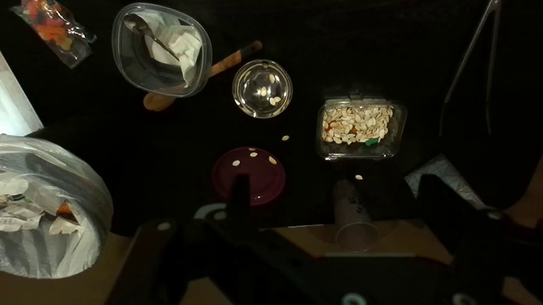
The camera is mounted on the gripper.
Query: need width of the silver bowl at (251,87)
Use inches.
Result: ~4.9 inches
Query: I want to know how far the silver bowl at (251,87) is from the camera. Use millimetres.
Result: ~641 millimetres
